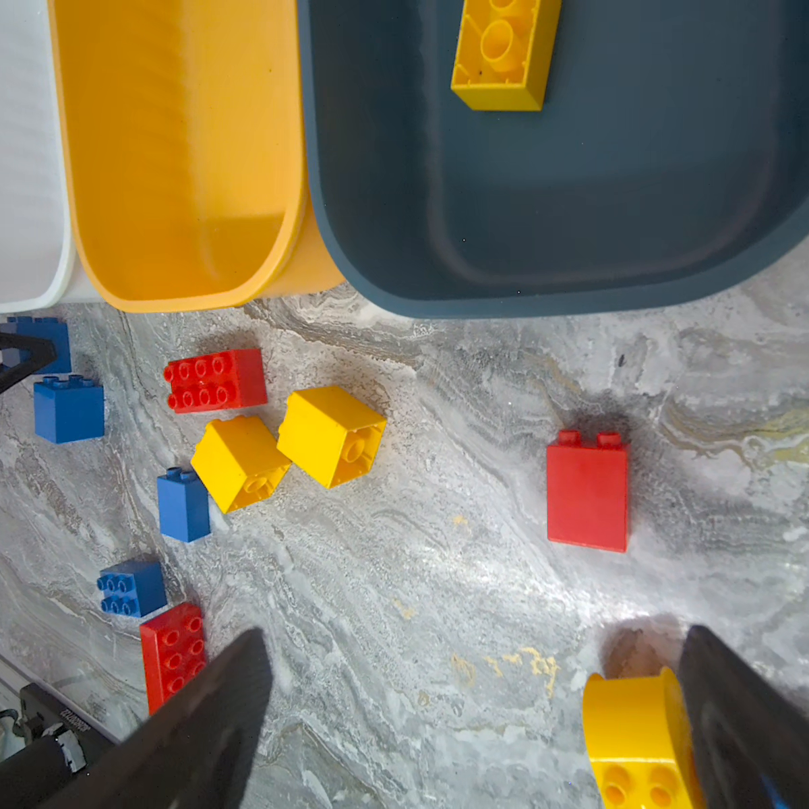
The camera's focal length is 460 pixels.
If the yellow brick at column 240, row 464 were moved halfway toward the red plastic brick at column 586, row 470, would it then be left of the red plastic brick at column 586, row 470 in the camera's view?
yes
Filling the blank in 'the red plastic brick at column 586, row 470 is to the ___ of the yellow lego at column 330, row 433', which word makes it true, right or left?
right
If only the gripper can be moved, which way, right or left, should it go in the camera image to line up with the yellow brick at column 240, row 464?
left
